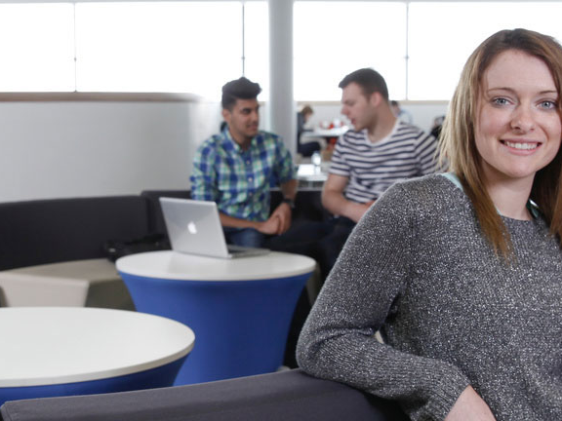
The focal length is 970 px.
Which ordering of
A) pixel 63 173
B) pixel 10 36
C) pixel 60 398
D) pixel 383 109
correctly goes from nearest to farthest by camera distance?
pixel 60 398, pixel 383 109, pixel 63 173, pixel 10 36

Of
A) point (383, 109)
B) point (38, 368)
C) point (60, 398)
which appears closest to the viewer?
point (60, 398)

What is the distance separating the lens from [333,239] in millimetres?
4032

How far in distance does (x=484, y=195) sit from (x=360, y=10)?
13569 mm

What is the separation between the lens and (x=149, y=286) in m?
3.33

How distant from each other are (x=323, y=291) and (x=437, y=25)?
1394cm

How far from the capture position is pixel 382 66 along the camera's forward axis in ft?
49.1

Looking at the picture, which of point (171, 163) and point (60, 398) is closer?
point (60, 398)

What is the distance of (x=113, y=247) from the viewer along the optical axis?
14.3 feet

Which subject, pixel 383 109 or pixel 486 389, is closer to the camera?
pixel 486 389

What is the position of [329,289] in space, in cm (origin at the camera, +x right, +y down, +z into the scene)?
(6, 11, 134)

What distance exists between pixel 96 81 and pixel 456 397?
13168 millimetres

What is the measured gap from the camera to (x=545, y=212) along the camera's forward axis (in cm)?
147

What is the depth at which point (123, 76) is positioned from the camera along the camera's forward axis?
1392 cm

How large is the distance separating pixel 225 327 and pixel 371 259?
216 centimetres

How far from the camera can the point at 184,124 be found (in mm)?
7023

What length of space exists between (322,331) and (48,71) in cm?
1319

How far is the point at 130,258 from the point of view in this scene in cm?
363

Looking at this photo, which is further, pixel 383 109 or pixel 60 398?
pixel 383 109

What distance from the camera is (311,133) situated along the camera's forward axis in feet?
39.9

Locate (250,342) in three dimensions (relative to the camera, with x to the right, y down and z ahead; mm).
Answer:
(-113, 477, 3493)

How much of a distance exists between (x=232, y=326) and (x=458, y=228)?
2.17m

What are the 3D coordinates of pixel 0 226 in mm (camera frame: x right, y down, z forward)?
(-1252, 72, 4220)
